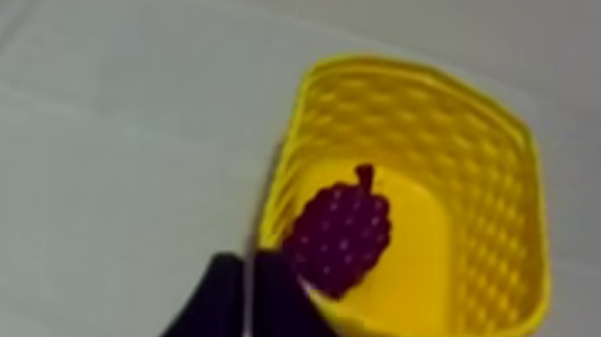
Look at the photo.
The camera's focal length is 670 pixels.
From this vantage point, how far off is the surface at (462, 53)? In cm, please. Estimated at 64.3 centimeters.
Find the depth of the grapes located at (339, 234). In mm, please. I'd estimate 430 millimeters.
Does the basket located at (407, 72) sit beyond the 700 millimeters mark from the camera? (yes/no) no
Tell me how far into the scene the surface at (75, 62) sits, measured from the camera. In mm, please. That's 523 millimeters.
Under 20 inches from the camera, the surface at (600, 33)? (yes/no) no
